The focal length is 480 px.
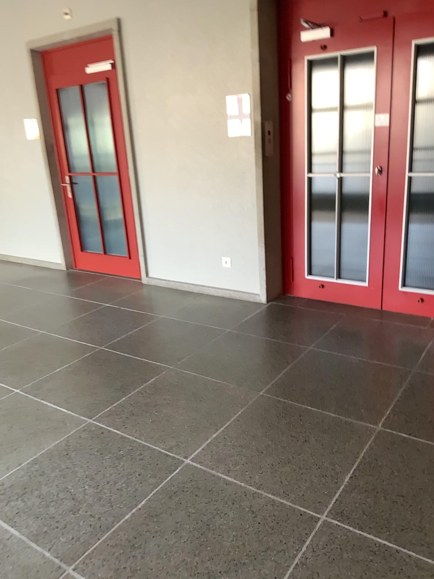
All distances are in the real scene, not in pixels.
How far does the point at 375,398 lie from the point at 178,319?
1.81m

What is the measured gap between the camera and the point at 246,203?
4070 mm

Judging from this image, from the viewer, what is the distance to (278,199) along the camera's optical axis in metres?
4.10

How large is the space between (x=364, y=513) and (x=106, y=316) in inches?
110

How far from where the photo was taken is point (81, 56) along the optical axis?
4.82 m

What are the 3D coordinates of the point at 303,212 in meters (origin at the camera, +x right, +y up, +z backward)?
(0.72, 0.64, -4.10)

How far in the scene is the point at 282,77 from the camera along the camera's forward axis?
3.79 meters

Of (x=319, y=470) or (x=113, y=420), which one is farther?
(x=113, y=420)

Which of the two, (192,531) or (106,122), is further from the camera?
(106,122)

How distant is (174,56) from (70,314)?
2.37 m

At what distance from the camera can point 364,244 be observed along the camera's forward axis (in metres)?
3.87

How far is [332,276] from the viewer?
162 inches

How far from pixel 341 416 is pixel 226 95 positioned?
2667 millimetres

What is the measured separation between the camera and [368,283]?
12.8 ft

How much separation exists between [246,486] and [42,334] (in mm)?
2367

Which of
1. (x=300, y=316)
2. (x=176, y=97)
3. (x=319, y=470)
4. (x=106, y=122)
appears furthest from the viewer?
(x=106, y=122)

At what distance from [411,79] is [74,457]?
316 centimetres

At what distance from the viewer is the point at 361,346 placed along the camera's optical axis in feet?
10.7

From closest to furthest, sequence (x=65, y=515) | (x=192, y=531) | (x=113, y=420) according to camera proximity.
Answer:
(x=192, y=531), (x=65, y=515), (x=113, y=420)

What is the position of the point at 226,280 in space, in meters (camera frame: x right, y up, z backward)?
(0.07, 0.07, -4.43)

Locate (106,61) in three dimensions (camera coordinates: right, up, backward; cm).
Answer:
(-107, 216, -461)

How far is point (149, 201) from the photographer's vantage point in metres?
4.70

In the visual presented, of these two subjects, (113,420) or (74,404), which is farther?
(74,404)
